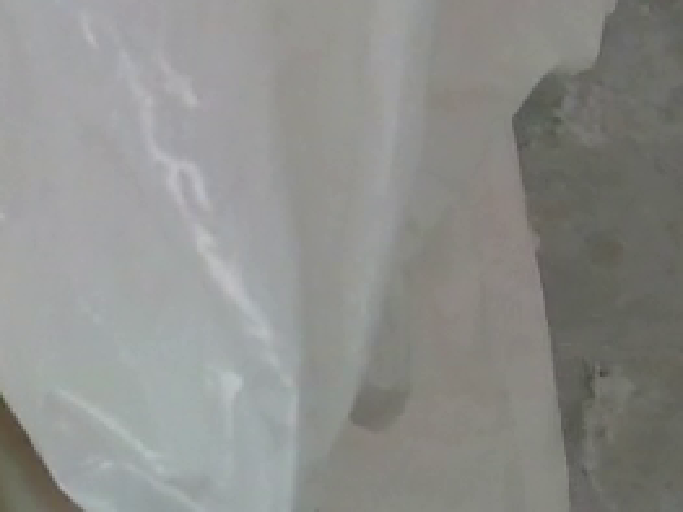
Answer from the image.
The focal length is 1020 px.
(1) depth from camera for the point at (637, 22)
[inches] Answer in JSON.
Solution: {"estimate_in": 10.3}
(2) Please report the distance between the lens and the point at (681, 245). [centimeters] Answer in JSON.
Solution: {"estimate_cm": 23.0}
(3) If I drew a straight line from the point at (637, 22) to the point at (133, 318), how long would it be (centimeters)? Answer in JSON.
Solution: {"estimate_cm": 21.5}
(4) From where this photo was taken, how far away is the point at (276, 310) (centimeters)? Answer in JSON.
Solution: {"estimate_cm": 7.3}
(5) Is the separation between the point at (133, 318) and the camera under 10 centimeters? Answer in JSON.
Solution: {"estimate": true}
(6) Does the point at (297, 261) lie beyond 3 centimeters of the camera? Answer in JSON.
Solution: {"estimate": true}
